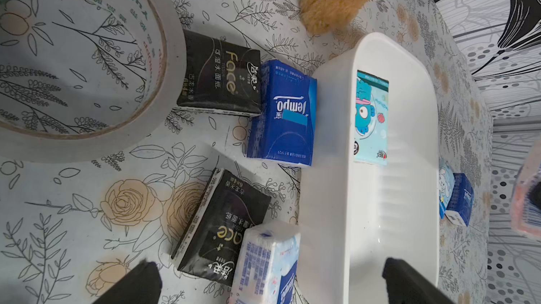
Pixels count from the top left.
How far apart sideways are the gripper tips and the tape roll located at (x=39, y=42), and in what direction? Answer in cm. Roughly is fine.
Left: 12 cm.
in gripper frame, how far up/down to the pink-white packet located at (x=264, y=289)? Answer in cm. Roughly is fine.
Down: 6 cm.
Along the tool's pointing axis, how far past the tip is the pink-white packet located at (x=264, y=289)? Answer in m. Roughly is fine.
0.03 m.
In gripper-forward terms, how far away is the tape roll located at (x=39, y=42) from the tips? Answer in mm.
75 mm.
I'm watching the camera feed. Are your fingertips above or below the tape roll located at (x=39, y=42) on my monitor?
Below.
